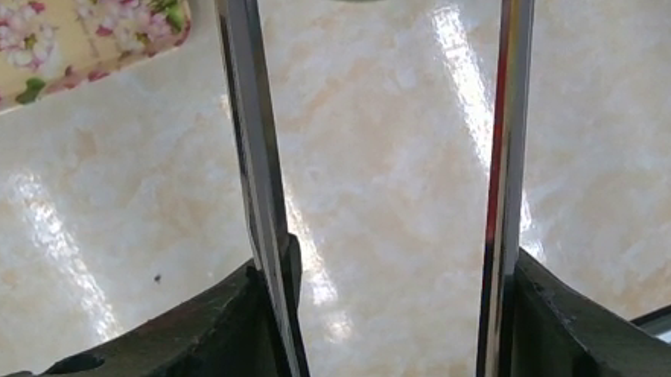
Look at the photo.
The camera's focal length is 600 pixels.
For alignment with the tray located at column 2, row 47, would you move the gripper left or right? left
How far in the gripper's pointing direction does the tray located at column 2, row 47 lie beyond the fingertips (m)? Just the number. 0.220
